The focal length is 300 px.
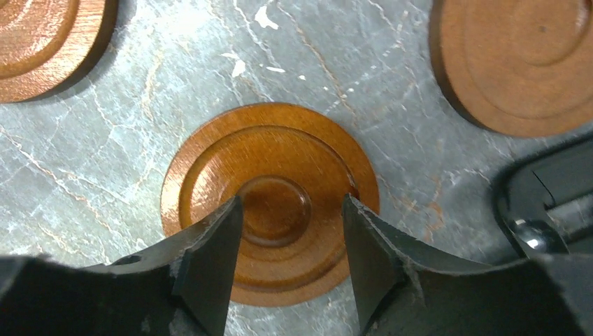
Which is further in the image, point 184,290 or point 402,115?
point 402,115

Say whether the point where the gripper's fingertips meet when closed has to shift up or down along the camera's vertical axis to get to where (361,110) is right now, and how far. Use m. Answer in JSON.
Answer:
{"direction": "up", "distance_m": 0.046}

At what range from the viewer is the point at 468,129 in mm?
159

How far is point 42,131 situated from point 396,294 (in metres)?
0.168

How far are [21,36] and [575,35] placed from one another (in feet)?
0.813

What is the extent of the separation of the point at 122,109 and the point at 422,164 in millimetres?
154

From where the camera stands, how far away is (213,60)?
0.141 metres

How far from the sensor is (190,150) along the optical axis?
0.140 meters

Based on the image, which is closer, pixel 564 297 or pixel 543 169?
pixel 564 297

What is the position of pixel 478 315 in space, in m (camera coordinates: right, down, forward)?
(0.027, 0.022, 0.044)

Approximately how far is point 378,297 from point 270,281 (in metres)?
0.092

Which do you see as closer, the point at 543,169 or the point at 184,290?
the point at 184,290

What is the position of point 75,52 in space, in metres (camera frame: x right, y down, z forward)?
(-0.092, -0.049, 0.126)

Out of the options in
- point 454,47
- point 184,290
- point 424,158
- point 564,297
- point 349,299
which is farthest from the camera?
point 349,299

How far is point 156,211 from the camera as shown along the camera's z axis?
15.7 centimetres

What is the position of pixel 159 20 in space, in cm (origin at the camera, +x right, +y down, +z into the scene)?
(-6.1, -6.6, 13.5)

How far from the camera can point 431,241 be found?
0.575 feet

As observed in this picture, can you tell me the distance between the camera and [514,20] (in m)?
0.140

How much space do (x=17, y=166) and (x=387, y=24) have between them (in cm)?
19.2

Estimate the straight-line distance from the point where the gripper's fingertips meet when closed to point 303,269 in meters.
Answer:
0.040

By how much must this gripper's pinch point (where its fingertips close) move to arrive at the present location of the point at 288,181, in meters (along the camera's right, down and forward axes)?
(-0.002, -0.010, 0.002)

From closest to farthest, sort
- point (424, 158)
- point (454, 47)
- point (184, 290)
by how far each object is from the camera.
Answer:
point (184, 290)
point (454, 47)
point (424, 158)

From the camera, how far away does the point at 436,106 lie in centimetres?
15.4

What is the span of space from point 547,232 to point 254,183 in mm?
142

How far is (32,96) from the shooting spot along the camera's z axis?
128 millimetres

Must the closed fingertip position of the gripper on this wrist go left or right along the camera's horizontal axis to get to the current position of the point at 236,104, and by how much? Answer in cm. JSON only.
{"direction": "left", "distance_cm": 2.7}

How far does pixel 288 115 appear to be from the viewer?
13.9 centimetres
